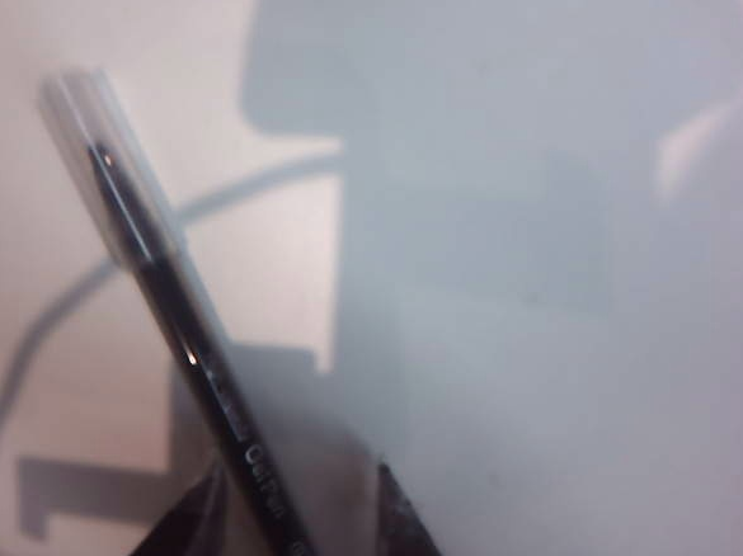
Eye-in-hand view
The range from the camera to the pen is 11 cm.
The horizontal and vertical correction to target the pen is 4 cm left and 3 cm up.
